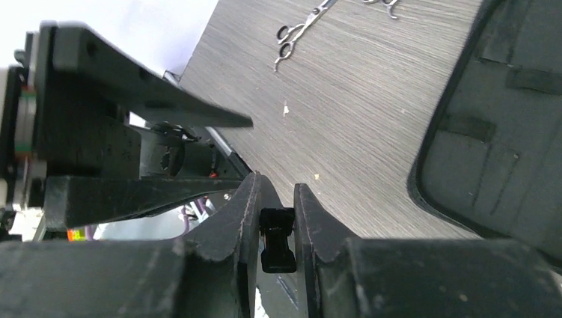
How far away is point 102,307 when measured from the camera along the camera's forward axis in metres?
0.03

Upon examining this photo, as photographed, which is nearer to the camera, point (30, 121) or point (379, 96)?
point (30, 121)

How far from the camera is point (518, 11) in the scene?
25.7 centimetres

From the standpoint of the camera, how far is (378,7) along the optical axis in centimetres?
36.8

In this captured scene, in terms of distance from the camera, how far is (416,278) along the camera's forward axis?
32 millimetres

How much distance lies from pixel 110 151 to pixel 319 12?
340 mm

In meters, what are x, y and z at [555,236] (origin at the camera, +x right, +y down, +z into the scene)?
(0.193, 0.055, 0.222)

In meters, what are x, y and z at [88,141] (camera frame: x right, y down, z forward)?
(-0.098, -0.009, 0.166)

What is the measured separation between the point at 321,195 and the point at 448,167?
0.478ft

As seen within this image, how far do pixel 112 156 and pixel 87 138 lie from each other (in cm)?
2.5

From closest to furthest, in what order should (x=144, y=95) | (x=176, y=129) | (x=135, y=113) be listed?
(x=144, y=95)
(x=135, y=113)
(x=176, y=129)

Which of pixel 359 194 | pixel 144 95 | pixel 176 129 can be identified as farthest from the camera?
pixel 176 129

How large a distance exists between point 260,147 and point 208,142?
0.391ft

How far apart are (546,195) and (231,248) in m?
0.26

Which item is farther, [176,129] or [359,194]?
[176,129]

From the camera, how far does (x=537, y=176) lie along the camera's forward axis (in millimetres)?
237

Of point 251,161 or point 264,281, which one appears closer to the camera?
point 264,281

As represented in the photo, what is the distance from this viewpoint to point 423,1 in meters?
0.33

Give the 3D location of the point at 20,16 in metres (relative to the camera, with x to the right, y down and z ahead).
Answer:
(-0.436, -0.240, 0.540)

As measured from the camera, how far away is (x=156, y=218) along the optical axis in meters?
0.63

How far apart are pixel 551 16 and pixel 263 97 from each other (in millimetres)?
336

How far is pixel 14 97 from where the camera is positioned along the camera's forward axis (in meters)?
0.14

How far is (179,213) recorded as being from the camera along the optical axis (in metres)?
0.58
